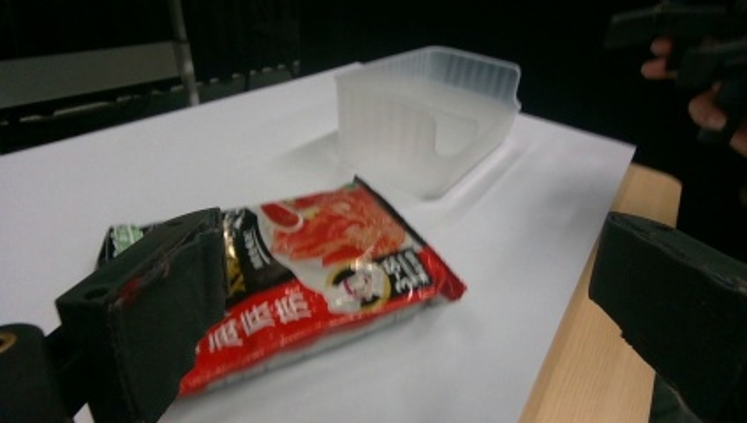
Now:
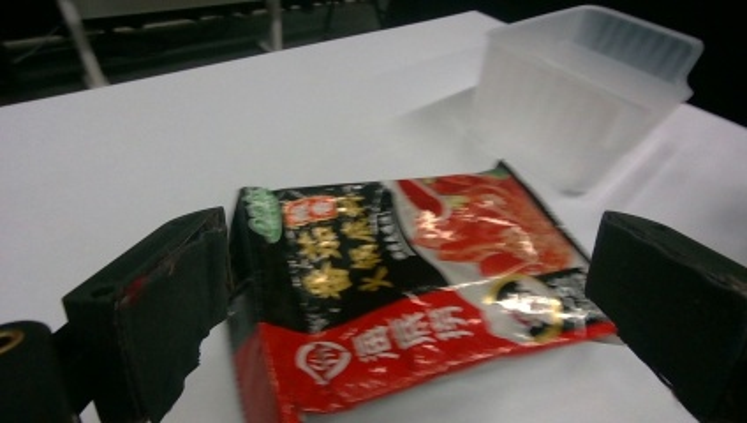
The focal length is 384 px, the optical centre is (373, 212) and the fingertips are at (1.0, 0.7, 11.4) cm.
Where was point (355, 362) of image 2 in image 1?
[206, 354]
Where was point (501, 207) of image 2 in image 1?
[347, 211]
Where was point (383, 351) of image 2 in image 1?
[230, 341]
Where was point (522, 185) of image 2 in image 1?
[373, 193]
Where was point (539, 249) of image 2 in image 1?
[376, 238]
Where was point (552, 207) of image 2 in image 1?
[397, 206]
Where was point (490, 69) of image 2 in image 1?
[343, 105]
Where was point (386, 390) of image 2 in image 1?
[231, 369]
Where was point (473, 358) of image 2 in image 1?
[308, 332]
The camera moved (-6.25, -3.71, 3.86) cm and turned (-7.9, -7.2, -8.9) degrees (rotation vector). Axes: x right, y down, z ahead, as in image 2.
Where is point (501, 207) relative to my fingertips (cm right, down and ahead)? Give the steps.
Same point in image 1: (347, 211)
Lens distortion: small
With the camera's turn undone = (347, 211) rotated by (7.9, 7.2, 8.9) degrees = (400, 158)
Disparity in x = 400 − 501 = -101 px
Pixels from centre = 400 − 373 = 27 px
Depth = (focal length × move right − pixels from centre × move ahead) / disparity = (384 × (-6.25) − 27 × 3.86) / (-101) = (-2400 − 104.22) / (-101) = -2504.22 / (-101) = 24.8 cm
Right of the camera = (x − centre x) × depth / focal length = (501 − 373) × 24.8 / 384 = 8.3 cm
Down from the camera = (y − centre y) × depth / focal length = (207 − 212) × 24.8 / 384 = -0.3 cm
From the fingertips = (right, down, depth) − fingertips = (8.3, -0.3, 24.8) − (1.0, 0.7, 11.4) = (7.3, -1.0, 13.4) cm
If I closed now, would that point be between the fingertips? no
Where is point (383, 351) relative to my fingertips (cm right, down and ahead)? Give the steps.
Same point in image 1: (230, 341)
Lens distortion: small
With the camera's turn undone = (230, 341) rotated by (7.9, 7.2, 8.9) degrees = (273, 263)
Disparity in x = 273 − 383 = -110 px
Pixels from centre = 273 − 373 = -100 px
Depth = (focal length × move right − pixels from centre × move ahead) / disparity = (384 × (-6.25) − (-100) × 3.86) / (-110) = (-2400 − (-386)) / (-110) = -2014 / (-110) = 18.3 cm
Right of the camera = (x − centre x) × depth / focal length = (383 − 373) × 18.3 / 384 = 0.5 cm
Down from the camera = (y − centre y) × depth / focal length = (351 − 212) × 18.3 / 384 = 6.6 cm
From the fingertips = (right, down, depth) − fingertips = (0.5, 6.6, 18.3) − (1.0, 0.7, 11.4) = (-0.5, 5.9, 6.9) cm
If I closed now, would that point be between the fingertips? no
